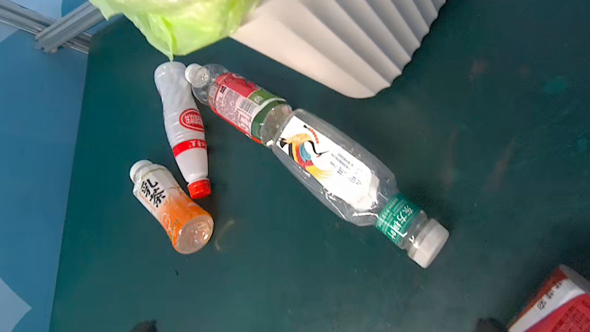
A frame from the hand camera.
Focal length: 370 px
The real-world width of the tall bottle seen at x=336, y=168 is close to seven centimetres.
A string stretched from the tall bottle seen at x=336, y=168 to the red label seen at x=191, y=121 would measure twenty-seven centimetres.
